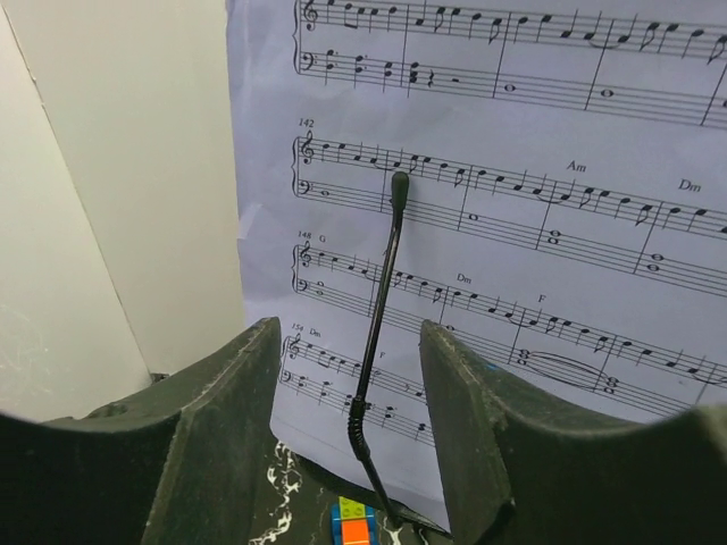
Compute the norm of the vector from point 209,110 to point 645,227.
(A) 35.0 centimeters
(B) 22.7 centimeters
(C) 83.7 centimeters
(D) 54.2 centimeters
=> (D) 54.2 centimeters
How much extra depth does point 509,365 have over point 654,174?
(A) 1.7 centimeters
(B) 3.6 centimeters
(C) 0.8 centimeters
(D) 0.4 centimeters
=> (B) 3.6 centimeters
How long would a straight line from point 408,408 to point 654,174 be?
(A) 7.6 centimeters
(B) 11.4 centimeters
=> (B) 11.4 centimeters
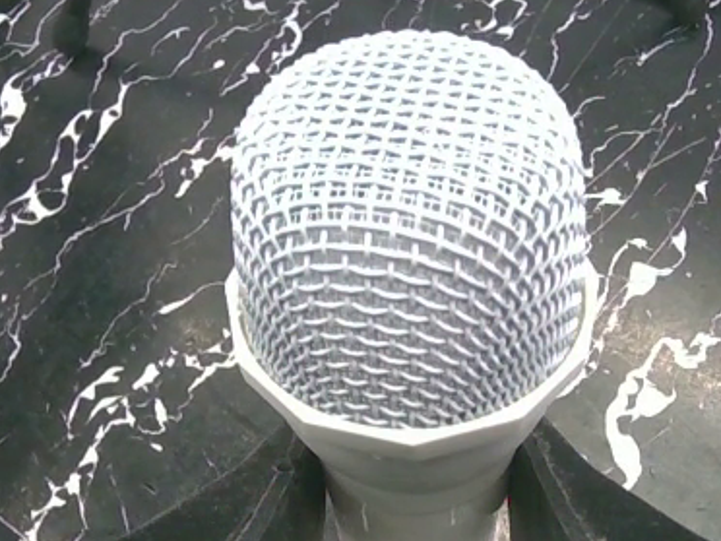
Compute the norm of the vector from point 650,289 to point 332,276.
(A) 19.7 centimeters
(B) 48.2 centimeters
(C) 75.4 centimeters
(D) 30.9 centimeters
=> (D) 30.9 centimeters
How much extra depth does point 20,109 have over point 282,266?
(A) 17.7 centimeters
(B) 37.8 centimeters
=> (B) 37.8 centimeters
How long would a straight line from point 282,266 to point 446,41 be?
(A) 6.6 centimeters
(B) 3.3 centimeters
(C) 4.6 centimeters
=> (B) 3.3 centimeters
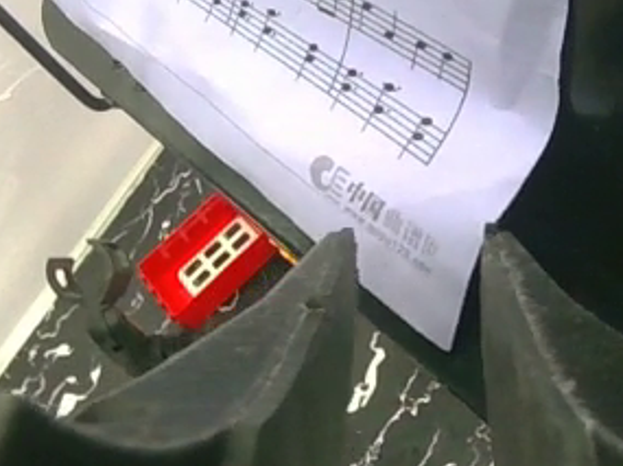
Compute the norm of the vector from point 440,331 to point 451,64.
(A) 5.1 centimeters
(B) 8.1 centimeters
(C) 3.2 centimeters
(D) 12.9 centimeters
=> (A) 5.1 centimeters
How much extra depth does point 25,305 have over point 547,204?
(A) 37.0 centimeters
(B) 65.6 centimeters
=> (B) 65.6 centimeters
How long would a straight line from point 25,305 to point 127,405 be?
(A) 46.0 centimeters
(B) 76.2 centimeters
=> (B) 76.2 centimeters
